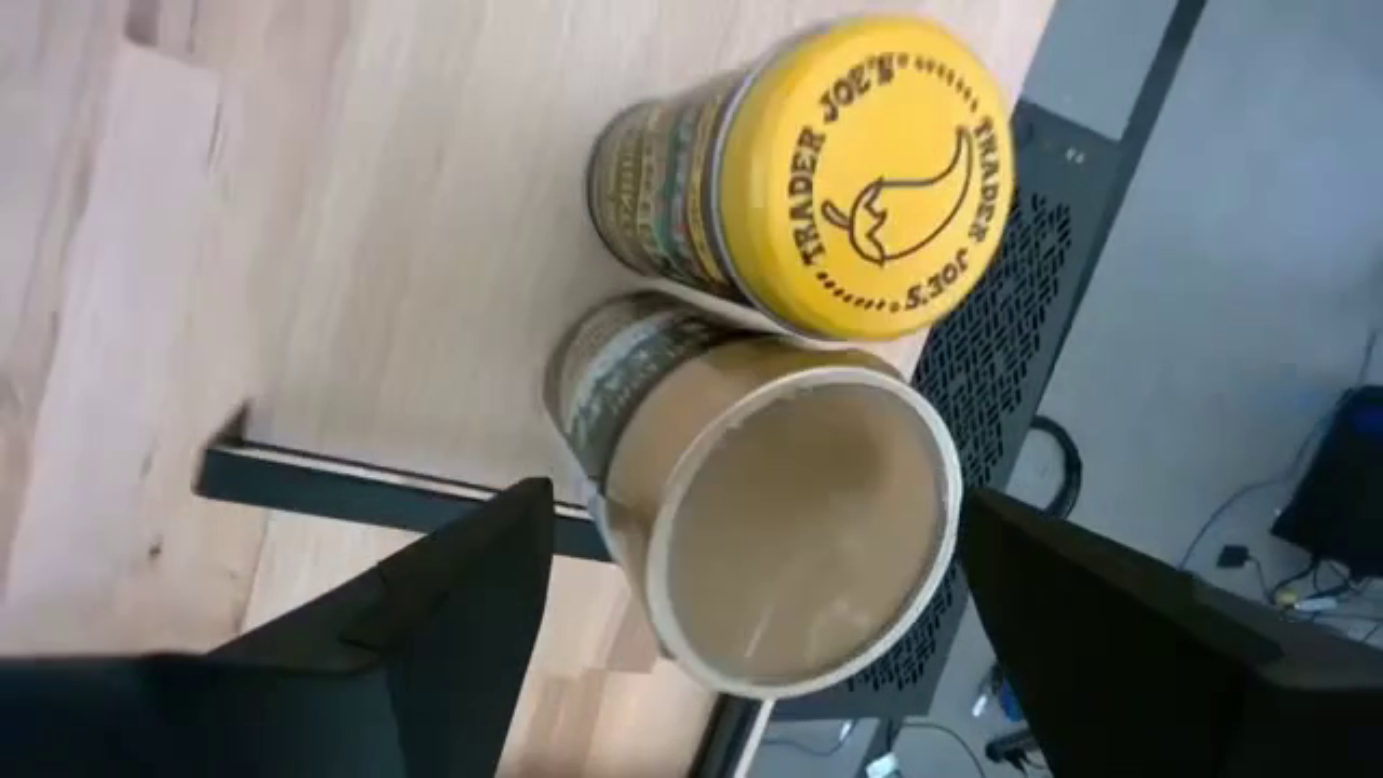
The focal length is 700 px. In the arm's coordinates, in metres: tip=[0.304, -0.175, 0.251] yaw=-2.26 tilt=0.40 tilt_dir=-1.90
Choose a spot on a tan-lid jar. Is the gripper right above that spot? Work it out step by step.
Tan-lid jar: pixel (779, 519)
Going straight down, the gripper lands at: (749, 503)
Error right in the image ≈ 0.006 m
Error up in the image ≈ -0.004 m
Image right, in the arm's axes = (cos(yaw), sin(yaw)) = (cos(-2.26), sin(-2.26)) = (-0.636, -0.772)
Image up, in the arm's axes = (-sin(yaw), cos(yaw)) = (0.772, -0.636)
Move = error right * image right + error up * image up = 0.006 * (-0.636, -0.772) + (-0.004) * (0.772, -0.636) = (-0.007, -0.002) m
New position = tip + move = (0.304, -0.175) + (-0.007, -0.002) = (0.297, -0.177) m
Length of the move = sqrt((-0.007)^2 + (-0.002)^2) = 0.007 m
Lined up (within 0.02 m)? 0.007 < 0.02, so yes
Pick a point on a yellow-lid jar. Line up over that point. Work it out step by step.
Yellow-lid jar: pixel (865, 161)
Going straight down, the gripper lands at: (749, 503)
Error right in the image ≈ 0.011 m
Error up in the image ≈ 0.052 m
Image right, in the arm's axes = (cos(yaw), sin(yaw)) = (cos(-2.26), sin(-2.26)) = (-0.636, -0.772)
Image up, in the arm's axes = (-sin(yaw), cos(yaw)) = (0.772, -0.636)
Move = error right * image right + error up * image up = 0.011 * (-0.636, -0.772) + 0.052 * (0.772, -0.636) = (0.033, -0.042) m
New position = tip + move = (0.304, -0.175) + (0.033, -0.042) = (0.337, -0.217) m
Length of the move = sqrt(0.033^2 + (-0.042)^2) = 0.053 m
Lined up before moving (within 0.02 m)? 0.053 >= 0.02, so no
